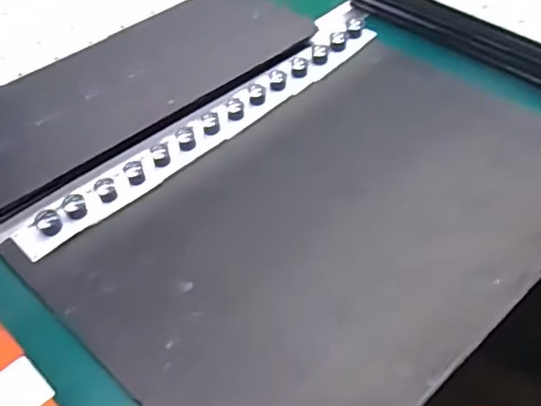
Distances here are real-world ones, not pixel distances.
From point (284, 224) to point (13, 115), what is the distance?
0.328m

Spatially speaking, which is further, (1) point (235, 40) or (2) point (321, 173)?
(1) point (235, 40)

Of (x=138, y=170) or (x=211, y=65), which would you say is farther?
(x=211, y=65)

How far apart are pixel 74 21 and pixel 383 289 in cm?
53.6

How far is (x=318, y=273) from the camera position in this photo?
0.507 m

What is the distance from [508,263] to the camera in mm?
511

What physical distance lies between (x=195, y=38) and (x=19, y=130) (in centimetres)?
23.2

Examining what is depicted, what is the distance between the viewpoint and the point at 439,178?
586 millimetres

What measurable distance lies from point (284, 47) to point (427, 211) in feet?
0.906

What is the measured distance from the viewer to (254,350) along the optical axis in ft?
1.495

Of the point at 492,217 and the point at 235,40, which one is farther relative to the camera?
the point at 235,40

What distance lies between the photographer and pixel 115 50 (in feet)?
2.316

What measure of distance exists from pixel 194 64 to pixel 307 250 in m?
0.285

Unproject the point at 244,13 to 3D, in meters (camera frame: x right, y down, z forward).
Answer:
(-0.034, -0.232, 0.770)

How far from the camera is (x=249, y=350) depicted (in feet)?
1.497

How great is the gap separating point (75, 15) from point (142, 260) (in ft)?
1.377

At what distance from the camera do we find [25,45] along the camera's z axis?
75.4cm

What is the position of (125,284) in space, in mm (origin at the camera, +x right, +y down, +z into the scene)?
(-123, 69, 489)

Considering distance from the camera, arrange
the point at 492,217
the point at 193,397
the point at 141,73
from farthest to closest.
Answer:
the point at 141,73 → the point at 492,217 → the point at 193,397

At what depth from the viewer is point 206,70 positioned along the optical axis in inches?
26.98

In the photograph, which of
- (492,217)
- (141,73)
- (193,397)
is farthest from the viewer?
(141,73)

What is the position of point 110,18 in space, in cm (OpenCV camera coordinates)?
(-20.5, -23.2, 77.9)

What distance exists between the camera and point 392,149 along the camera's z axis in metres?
0.608
